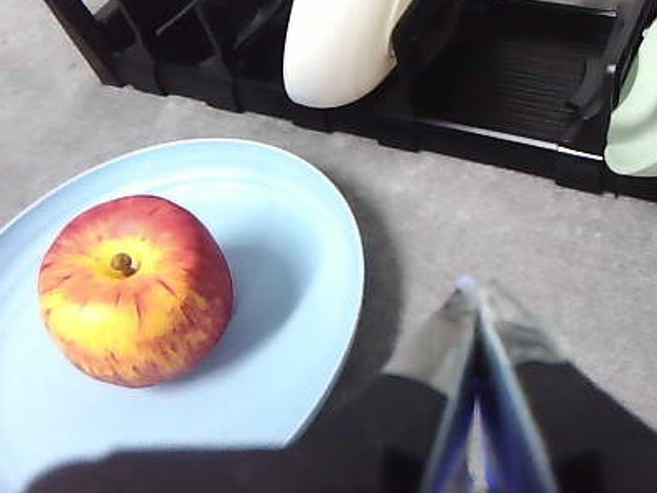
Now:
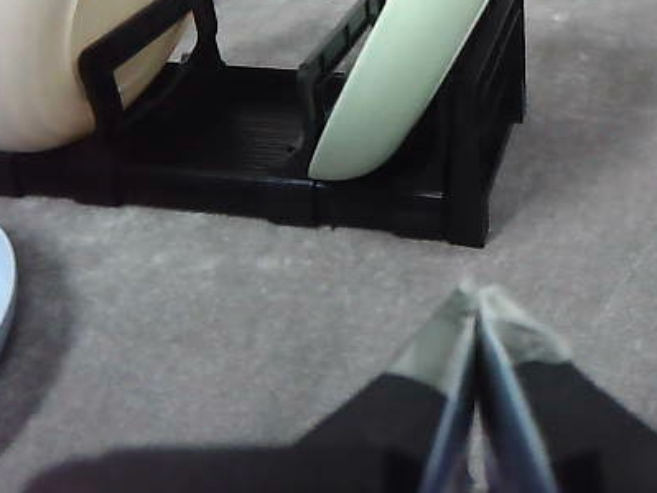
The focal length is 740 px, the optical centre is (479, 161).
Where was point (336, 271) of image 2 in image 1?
[626, 247]
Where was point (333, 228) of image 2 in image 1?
[616, 196]
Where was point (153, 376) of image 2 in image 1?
hidden
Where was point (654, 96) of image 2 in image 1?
out of view
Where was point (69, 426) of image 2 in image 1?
hidden
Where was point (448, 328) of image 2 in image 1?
on the gripper
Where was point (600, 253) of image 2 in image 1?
out of view
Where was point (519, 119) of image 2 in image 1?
out of view
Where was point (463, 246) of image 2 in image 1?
out of view
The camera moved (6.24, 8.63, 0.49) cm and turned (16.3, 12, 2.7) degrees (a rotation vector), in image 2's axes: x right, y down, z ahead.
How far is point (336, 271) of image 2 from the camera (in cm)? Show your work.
Same point in image 1: (626, 247)
Lens distortion: small
With the camera's turn undone = (626, 247) rotated by (-16.3, -12, -2.7) degrees = (483, 466)
Parallax in y = 466 - 271 = 195 px
Pixels from centre = 466 - 161 = 305 px
Depth = (focal length · move down - pixels from centre · move ahead) / parallax = (740 · 8.63 - 305 · 0.49) / 195 = (6386.2 - 149.45) / 195 = 6236.75 / 195 = 32.0 cm
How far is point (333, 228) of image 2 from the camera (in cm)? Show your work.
Same point in image 1: (616, 196)
Lens distortion: small
With the camera's turn undone = (616, 196) rotated by (-16.3, -12, -2.7) degrees = (468, 411)
Parallax in y = 411 - 228 = 183 px
Pixels from centre = 411 - 161 = 250 px
Depth = (focal length · move down - pixels from centre · move ahead) / parallax = (740 · 8.63 - 250 · 0.49) / 183 = (6386.2 - 122.5) / 183 = 6263.7 / 183 = 34.2 cm
